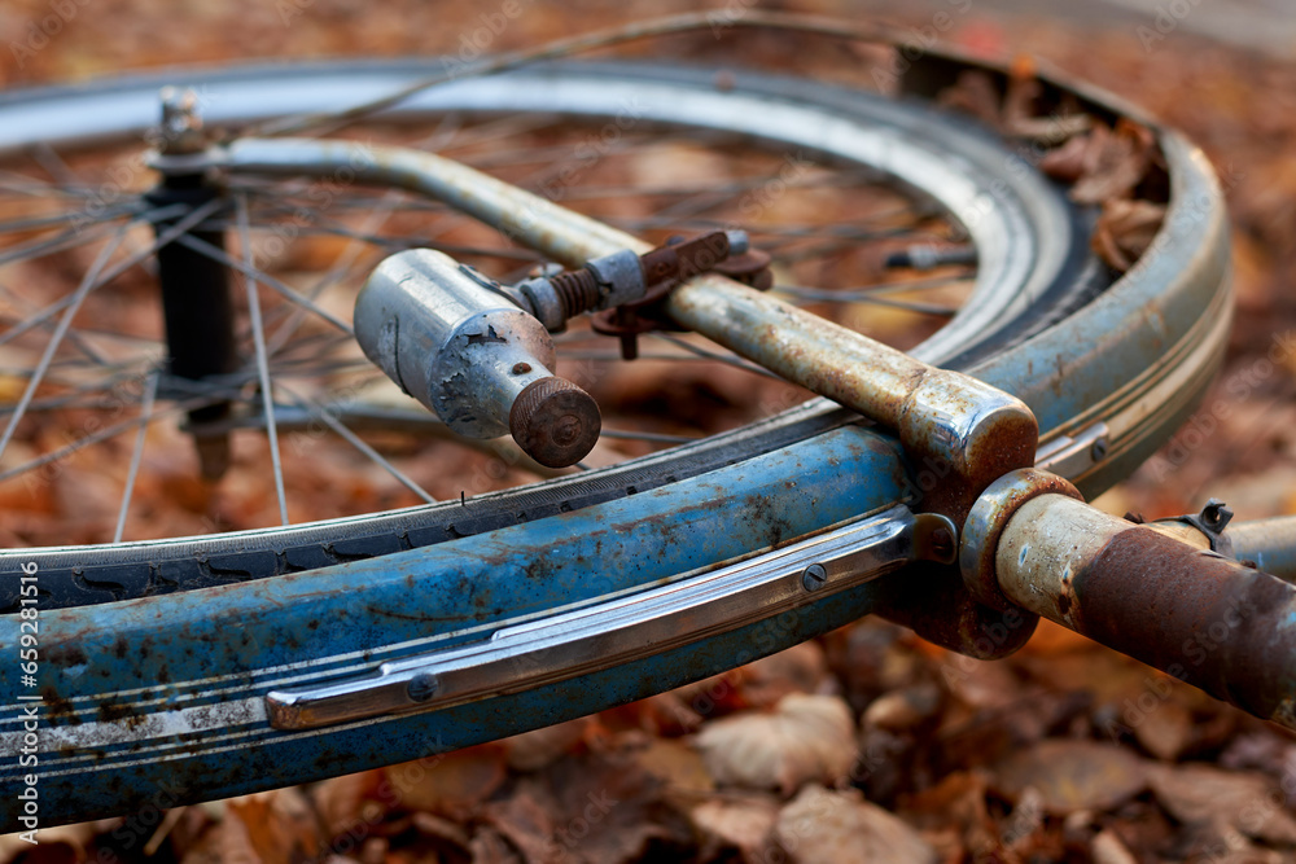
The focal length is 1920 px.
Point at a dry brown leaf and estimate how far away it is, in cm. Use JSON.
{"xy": [782, 744], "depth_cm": 78.9}
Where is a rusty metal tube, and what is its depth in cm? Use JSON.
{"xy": [725, 314], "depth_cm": 61.5}
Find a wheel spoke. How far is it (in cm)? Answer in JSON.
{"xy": [261, 358], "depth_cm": 70.7}
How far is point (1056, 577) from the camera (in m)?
0.52
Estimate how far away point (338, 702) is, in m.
0.50
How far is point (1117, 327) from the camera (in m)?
0.63
